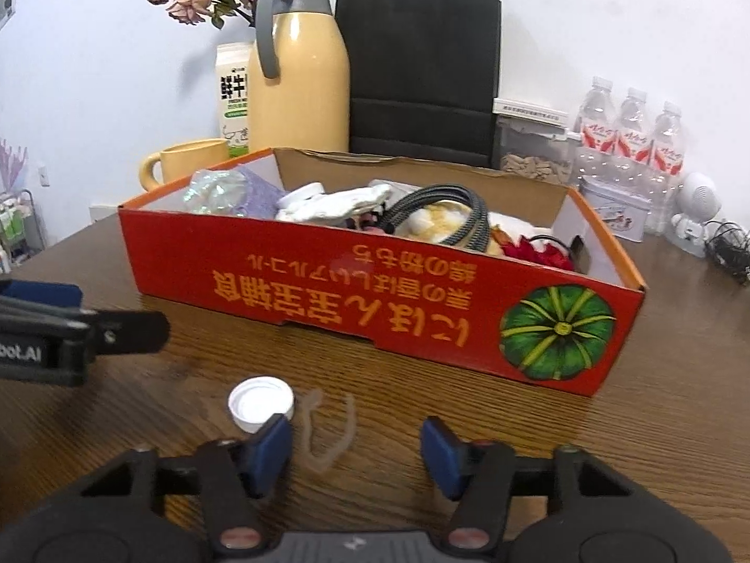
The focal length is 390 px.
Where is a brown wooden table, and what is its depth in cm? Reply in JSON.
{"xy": [670, 451], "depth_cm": 15.3}
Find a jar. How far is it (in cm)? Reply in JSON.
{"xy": [534, 147], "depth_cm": 43.7}
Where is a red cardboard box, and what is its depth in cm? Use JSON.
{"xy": [382, 295], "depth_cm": 19.5}
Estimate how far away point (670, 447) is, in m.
0.155
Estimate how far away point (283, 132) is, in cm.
43.1
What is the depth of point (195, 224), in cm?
20.7
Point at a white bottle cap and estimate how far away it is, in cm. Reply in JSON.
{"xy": [262, 403], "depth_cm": 17.3}
